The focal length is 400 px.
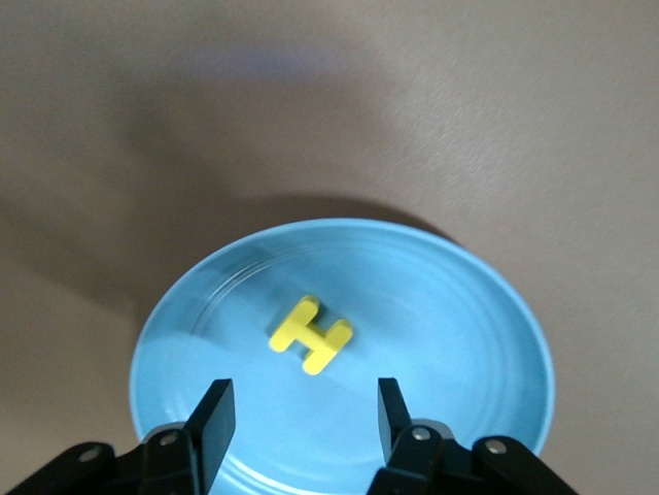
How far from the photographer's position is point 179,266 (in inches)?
7.39

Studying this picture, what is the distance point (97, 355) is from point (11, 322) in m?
0.044

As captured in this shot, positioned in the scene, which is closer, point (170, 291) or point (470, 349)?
point (170, 291)

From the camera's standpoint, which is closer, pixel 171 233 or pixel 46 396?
pixel 171 233

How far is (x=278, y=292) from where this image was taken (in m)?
0.188

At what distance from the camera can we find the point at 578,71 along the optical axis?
0.516ft

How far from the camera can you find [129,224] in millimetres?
181

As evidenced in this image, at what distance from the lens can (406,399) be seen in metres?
0.208

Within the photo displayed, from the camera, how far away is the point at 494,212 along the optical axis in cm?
17.7

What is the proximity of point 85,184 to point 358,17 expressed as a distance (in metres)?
0.136

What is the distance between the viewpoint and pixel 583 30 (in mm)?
152

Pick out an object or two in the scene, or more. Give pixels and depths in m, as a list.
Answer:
- blue plate (463, 340): 0.195 m

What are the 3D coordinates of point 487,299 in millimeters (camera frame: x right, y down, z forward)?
(70, 23, 180)

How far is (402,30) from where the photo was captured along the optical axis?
153 mm

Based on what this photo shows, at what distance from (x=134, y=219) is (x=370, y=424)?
0.518ft

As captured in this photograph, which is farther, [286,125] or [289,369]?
[289,369]

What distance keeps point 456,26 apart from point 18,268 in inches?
8.80

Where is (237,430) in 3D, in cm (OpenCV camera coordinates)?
(-5.1, 9.9, 21.5)
